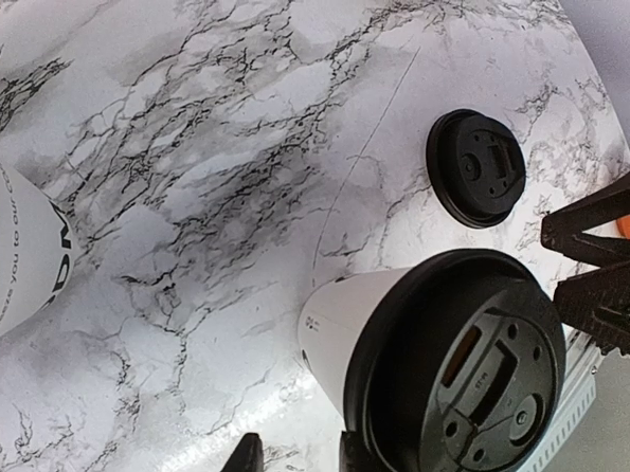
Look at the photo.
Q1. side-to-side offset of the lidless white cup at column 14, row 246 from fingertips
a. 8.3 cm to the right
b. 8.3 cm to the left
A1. b. 8.3 cm to the left

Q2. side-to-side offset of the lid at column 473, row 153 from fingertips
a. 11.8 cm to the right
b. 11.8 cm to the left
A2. a. 11.8 cm to the right

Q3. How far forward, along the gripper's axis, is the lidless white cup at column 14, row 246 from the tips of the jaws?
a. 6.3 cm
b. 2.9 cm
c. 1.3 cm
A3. c. 1.3 cm

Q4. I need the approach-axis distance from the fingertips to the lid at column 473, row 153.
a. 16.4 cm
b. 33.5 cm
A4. a. 16.4 cm

